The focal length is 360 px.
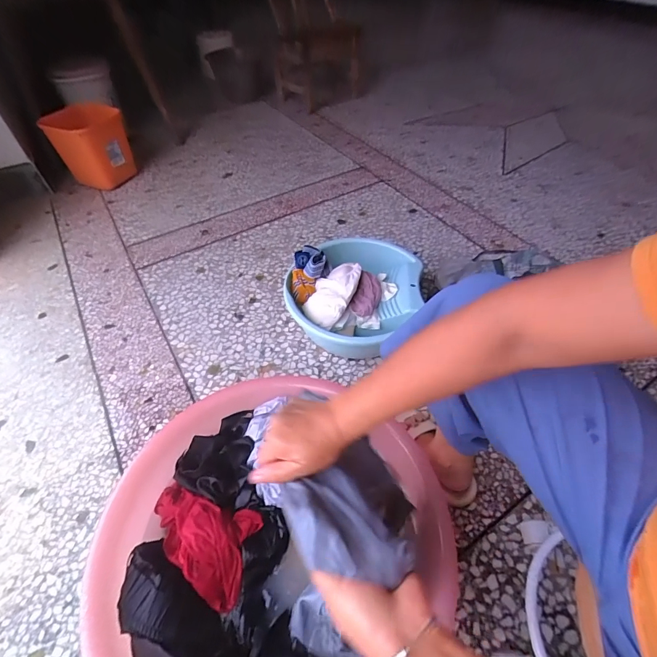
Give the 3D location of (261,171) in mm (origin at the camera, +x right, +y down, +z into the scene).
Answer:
(-278, -647, 1487)

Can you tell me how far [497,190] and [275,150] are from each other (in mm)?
948

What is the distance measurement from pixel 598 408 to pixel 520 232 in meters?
0.991

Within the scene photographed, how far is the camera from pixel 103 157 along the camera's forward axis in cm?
135.8

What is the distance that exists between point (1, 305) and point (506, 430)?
4.364 feet

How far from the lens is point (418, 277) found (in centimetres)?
88.7

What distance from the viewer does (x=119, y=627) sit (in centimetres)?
45.9

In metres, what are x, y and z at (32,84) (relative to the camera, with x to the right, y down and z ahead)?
(-1.229, -1.012, 1.497)

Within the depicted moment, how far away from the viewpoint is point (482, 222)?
1246 mm

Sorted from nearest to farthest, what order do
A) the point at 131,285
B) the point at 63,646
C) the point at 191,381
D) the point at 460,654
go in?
the point at 460,654 → the point at 63,646 → the point at 191,381 → the point at 131,285

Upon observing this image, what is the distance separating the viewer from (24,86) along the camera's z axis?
1.485m

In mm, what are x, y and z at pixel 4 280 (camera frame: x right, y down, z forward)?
(-1004, -150, 1118)

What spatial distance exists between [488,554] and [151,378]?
0.797m

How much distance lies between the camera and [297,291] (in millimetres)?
902

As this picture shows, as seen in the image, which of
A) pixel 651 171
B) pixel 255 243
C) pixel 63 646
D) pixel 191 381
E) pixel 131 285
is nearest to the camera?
pixel 63 646

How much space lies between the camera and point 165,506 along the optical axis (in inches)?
22.89

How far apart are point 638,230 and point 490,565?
1.260m

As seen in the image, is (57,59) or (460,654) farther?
(57,59)

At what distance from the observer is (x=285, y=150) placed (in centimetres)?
159.5

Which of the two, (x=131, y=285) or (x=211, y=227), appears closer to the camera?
(x=131, y=285)

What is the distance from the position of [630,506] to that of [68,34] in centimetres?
209.3

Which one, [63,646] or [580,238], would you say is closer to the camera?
[63,646]

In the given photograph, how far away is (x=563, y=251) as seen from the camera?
3.802 feet
